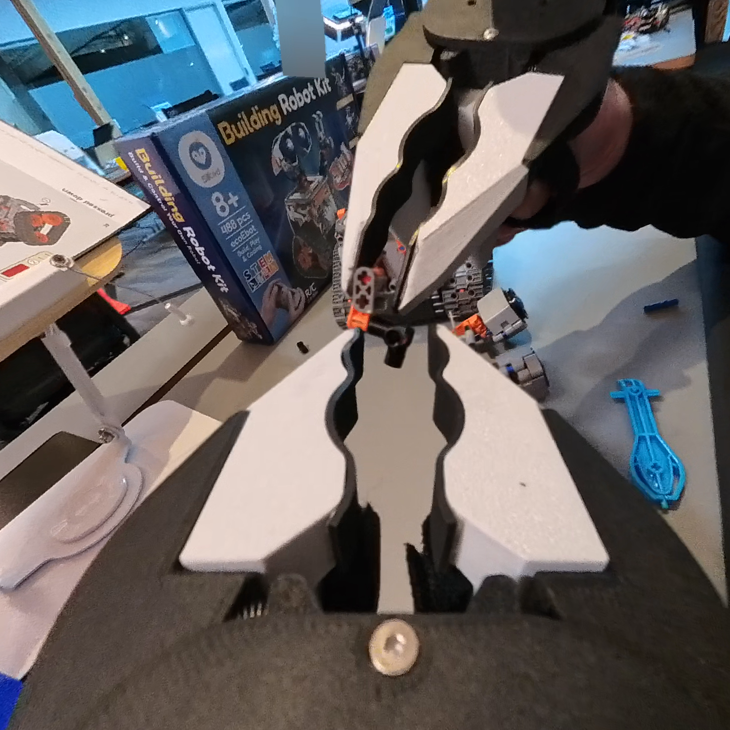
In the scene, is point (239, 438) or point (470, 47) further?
point (470, 47)

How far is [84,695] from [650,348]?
34.3 cm

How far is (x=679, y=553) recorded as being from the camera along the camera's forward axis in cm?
5.9

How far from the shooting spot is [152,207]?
39.8 cm

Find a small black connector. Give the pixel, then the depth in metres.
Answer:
[393, 341], 0.143 metres

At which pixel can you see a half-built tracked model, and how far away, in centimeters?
(462, 291), 35.9 centimeters

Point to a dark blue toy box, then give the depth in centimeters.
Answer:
[252,214], 42.9 centimeters

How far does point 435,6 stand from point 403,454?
0.249 metres

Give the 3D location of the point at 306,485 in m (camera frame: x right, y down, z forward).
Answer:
(-0.010, 0.023, 0.076)

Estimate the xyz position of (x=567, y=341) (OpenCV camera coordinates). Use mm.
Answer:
(170, -20, 316)

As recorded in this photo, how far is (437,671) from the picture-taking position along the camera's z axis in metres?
0.046

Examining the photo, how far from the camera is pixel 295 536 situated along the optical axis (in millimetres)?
67

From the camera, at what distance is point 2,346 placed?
277 millimetres

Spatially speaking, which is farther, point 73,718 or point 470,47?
point 470,47

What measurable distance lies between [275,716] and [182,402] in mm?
447

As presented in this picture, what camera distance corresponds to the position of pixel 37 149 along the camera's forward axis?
0.374m

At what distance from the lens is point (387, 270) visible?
14.20 inches

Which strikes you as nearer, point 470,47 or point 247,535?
point 247,535

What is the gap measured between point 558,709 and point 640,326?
0.334 meters

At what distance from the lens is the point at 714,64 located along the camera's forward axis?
1.314m
